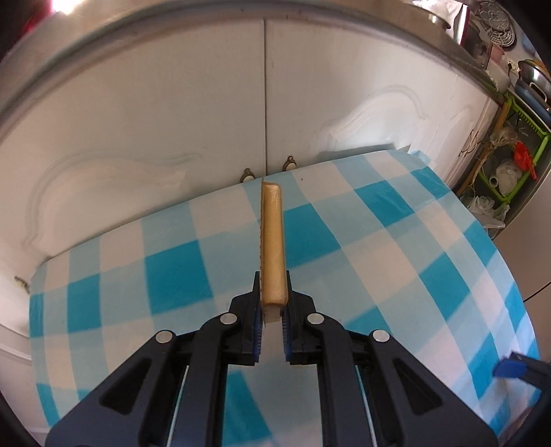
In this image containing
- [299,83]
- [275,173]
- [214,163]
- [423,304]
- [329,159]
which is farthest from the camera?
[329,159]

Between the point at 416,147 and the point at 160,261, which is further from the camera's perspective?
the point at 416,147

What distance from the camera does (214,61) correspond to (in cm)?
11.9

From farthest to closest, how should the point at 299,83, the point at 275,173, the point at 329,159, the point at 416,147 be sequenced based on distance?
the point at 416,147
the point at 329,159
the point at 275,173
the point at 299,83

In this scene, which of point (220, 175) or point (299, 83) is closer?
point (299, 83)

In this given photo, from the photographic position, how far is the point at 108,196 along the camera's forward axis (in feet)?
0.519

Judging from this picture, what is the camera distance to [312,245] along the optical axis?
0.175 metres

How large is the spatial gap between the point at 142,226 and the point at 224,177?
0.100 meters

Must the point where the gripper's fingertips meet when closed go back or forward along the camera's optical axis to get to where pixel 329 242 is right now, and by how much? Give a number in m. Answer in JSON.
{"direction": "forward", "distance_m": 0.046}

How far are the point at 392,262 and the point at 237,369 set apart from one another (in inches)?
5.98

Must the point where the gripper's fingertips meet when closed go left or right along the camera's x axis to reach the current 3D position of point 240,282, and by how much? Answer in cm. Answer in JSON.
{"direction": "left", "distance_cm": 2.4}

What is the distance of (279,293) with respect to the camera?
6.7 centimetres

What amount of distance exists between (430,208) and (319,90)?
0.187 meters

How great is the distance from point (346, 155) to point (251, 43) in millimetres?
202

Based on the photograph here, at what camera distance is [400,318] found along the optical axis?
13.3 cm

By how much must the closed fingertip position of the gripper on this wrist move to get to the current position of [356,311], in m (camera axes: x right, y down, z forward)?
(0.064, 0.030, 0.010)

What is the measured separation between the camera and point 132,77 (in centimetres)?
9.7

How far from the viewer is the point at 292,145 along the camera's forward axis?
0.731ft

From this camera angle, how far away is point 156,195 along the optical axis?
18.8 centimetres

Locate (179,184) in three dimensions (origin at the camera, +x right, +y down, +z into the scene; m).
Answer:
(-0.092, -0.040, 0.193)

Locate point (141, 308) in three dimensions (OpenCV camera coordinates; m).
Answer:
(-0.106, 0.068, 0.137)

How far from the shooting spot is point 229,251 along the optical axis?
0.171 meters

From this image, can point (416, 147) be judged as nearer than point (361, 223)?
No

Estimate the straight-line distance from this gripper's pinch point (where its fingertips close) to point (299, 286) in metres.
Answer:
0.033

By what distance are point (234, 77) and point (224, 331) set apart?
0.171 metres

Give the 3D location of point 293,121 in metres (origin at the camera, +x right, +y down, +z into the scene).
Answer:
(0.022, -0.105, 0.197)
